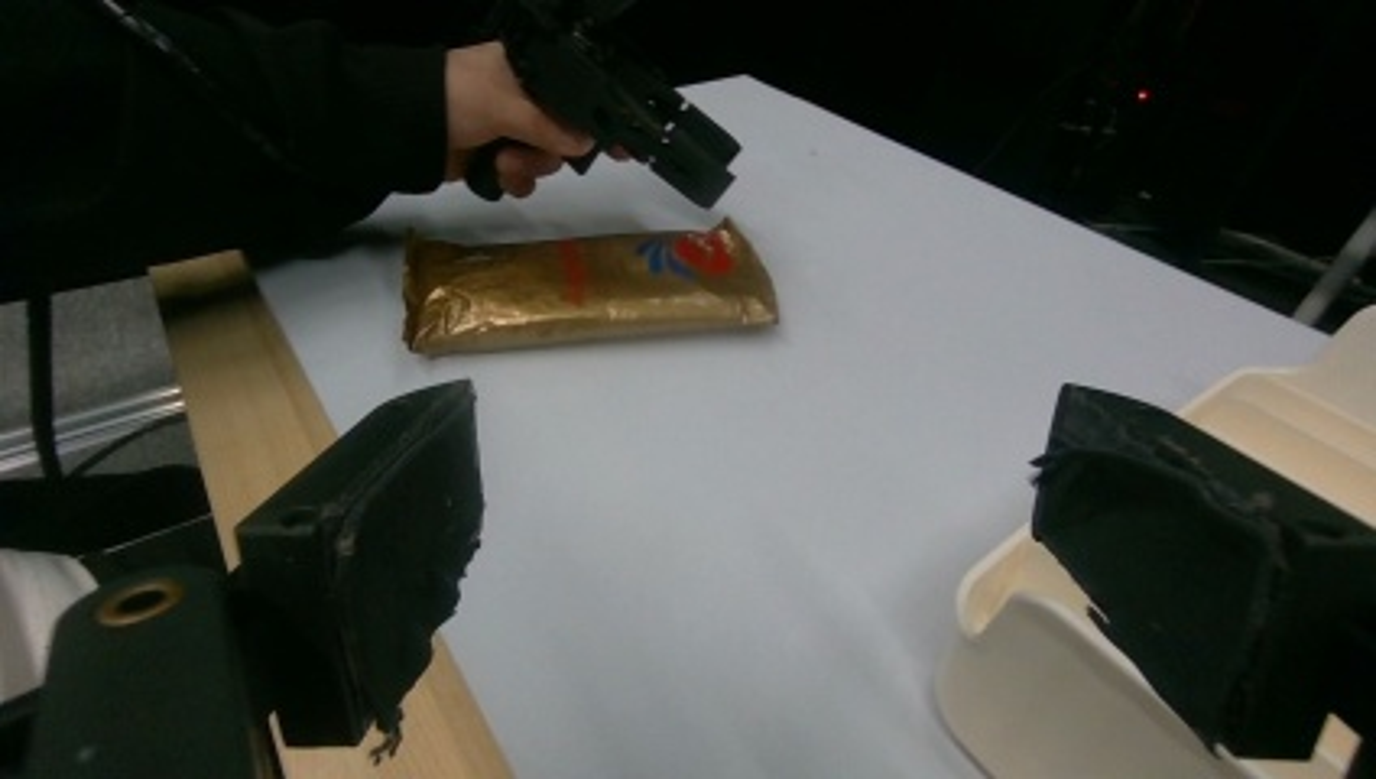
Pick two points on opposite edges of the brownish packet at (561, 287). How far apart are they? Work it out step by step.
Physical span ≈ 19.1 cm
Opposite edges: (405, 296), (768, 277)
Span in pixels = √((768 − 405)² + (296 − 277)²) = 363 px
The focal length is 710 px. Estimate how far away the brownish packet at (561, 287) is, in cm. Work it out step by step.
Distance from the camera = focal length × physical span / span in pixels = 710 × 19.1 / 363 = 37.4 cm
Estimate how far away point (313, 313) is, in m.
0.376
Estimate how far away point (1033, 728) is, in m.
0.180
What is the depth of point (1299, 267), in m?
1.691
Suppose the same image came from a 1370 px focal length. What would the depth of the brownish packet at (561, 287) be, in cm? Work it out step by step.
Distance from the camera = focal length × physical span / span in pixels = 1370 × 19.1 / 363 = 72.1 cm
